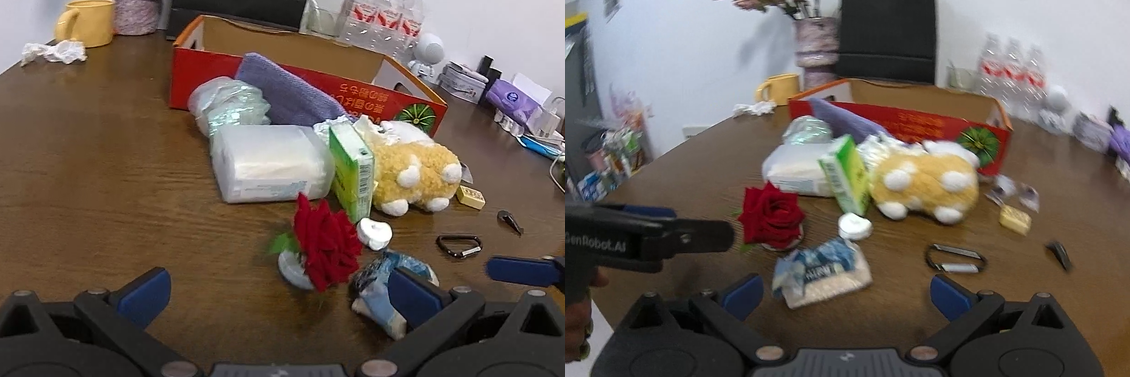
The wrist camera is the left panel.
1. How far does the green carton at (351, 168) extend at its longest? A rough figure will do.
My estimate is 8 cm.
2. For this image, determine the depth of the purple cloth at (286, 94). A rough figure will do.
Approximately 31 cm.
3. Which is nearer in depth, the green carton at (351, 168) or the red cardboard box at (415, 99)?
Closer: the green carton
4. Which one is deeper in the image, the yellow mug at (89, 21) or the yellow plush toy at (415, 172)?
The yellow mug, I'd say.
